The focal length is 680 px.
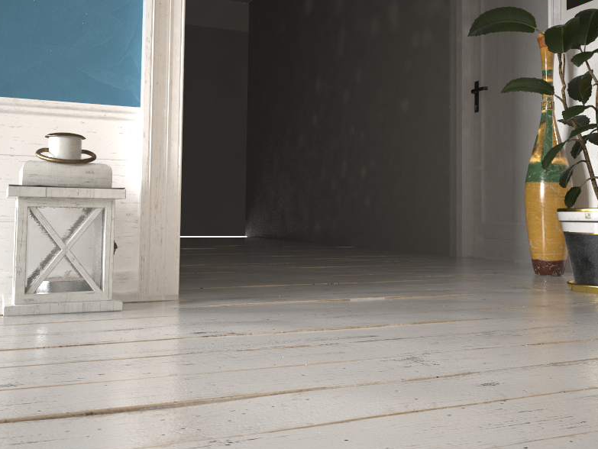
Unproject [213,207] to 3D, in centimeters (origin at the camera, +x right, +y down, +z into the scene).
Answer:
(-106, -22, 845)

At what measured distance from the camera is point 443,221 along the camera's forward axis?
4.60m

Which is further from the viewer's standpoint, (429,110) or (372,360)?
(429,110)

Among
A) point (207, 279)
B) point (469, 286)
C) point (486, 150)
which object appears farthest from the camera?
point (486, 150)

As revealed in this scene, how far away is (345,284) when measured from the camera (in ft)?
8.46

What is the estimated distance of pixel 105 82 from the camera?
213 centimetres

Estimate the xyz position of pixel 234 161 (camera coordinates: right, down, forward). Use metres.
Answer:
(-0.81, -0.80, 8.55)

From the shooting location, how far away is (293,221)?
710 cm

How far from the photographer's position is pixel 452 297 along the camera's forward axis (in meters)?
2.19

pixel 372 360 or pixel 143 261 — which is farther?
pixel 143 261

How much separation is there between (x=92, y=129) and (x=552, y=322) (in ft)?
4.76

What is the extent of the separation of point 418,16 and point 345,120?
4.39ft

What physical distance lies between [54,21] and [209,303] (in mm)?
986

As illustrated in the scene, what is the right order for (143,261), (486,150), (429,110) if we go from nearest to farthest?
(143,261) → (486,150) → (429,110)

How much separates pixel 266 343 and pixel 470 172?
340 centimetres

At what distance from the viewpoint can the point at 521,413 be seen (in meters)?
0.89

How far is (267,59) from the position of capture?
788 cm

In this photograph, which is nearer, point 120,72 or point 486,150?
point 120,72

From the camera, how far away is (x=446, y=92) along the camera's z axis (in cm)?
456

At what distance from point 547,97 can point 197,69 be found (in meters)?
5.97

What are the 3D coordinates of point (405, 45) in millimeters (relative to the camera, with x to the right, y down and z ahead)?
(814, -1362, 5045)

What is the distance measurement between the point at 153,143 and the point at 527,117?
264 centimetres

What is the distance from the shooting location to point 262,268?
11.0 ft
